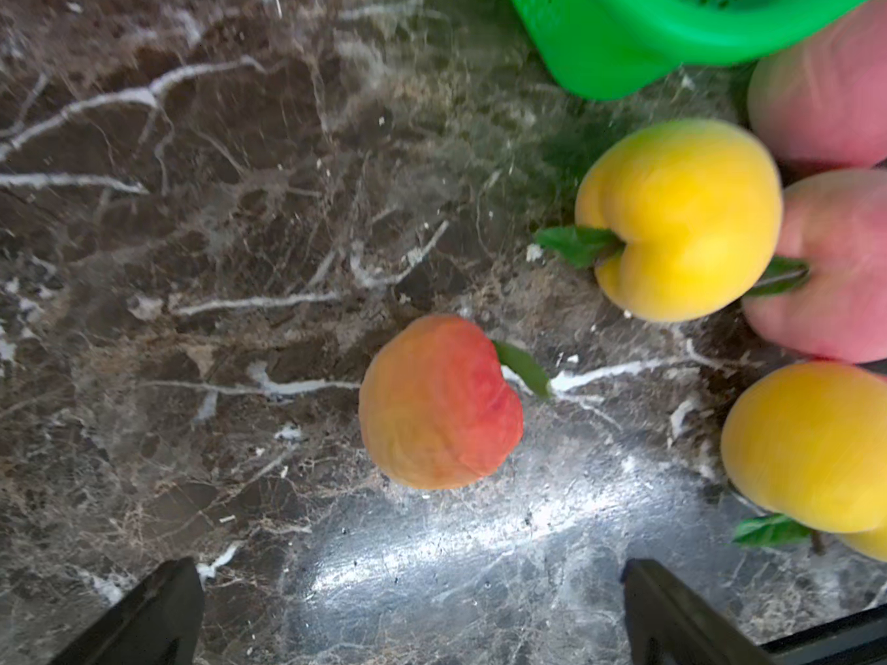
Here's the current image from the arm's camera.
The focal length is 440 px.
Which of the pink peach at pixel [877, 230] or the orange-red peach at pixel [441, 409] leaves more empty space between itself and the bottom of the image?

the pink peach

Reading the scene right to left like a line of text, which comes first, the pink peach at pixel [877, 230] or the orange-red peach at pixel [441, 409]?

the pink peach

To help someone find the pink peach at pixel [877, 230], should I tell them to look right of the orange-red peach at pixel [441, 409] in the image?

yes

